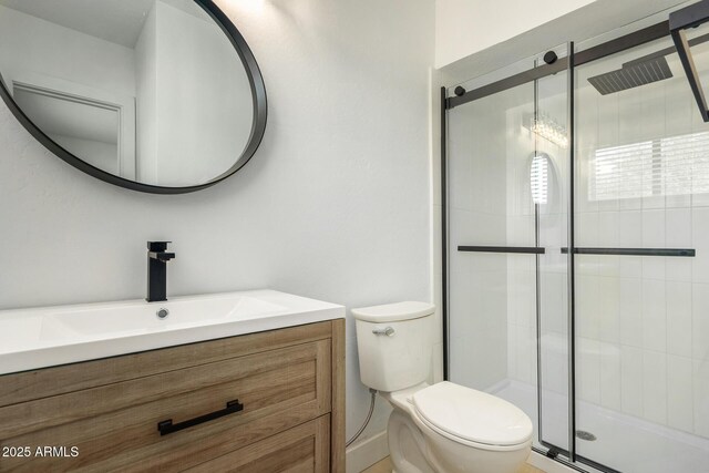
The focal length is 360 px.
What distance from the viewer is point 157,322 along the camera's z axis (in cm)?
107

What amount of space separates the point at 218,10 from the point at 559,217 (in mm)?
1767

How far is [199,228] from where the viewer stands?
1.29 metres

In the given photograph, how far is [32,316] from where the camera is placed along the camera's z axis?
0.89m

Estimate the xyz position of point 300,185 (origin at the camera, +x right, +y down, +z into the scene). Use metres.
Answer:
(-0.23, -0.22, 1.56)

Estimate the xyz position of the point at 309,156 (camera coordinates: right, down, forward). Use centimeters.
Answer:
(-20, -35, 159)

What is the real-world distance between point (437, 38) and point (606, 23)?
883 millimetres

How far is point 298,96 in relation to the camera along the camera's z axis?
1561 millimetres

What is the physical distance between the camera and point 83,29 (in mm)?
1091

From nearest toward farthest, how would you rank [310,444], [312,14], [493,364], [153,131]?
[310,444] → [153,131] → [312,14] → [493,364]

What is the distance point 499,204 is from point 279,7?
1.50 m

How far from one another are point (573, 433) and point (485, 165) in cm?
145

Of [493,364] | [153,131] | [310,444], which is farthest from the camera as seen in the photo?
[493,364]

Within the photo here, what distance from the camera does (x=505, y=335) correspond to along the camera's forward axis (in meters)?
2.13

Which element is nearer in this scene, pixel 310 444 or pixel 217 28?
pixel 310 444

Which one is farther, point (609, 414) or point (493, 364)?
point (493, 364)

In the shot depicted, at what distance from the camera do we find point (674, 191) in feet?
5.51

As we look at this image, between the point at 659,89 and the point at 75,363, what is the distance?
2370 millimetres

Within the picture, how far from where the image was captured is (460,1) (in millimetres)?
2098

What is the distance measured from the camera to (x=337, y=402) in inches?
40.6

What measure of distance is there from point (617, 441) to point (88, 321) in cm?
229

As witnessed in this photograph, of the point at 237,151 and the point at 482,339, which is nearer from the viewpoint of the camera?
the point at 237,151

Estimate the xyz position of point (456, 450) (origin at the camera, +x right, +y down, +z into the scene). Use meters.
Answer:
(0.34, 0.71, 1.19)
